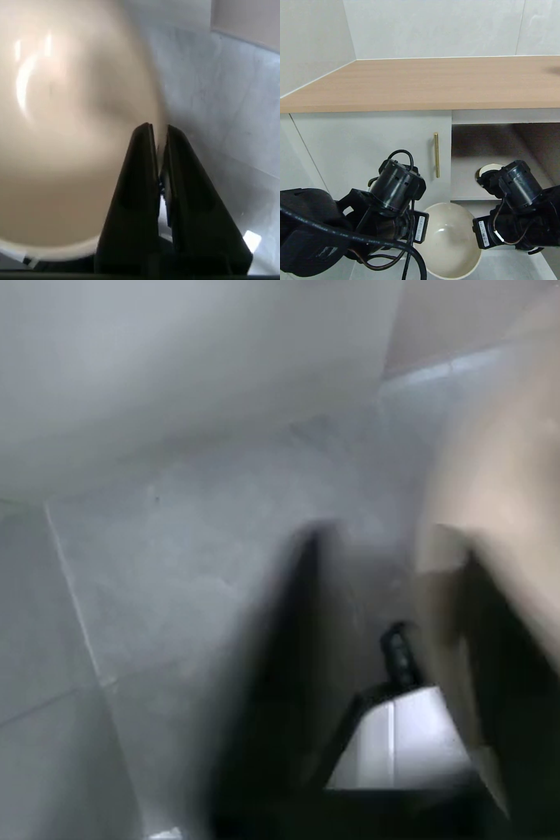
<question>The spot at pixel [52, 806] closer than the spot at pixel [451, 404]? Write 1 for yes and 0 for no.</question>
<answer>1</answer>
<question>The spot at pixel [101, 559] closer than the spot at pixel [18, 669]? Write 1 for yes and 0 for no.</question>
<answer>0</answer>
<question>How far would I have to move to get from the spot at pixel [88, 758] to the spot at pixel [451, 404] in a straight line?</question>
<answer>approx 62.1 cm</answer>
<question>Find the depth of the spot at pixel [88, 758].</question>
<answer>About 65.5 cm from the camera.</answer>
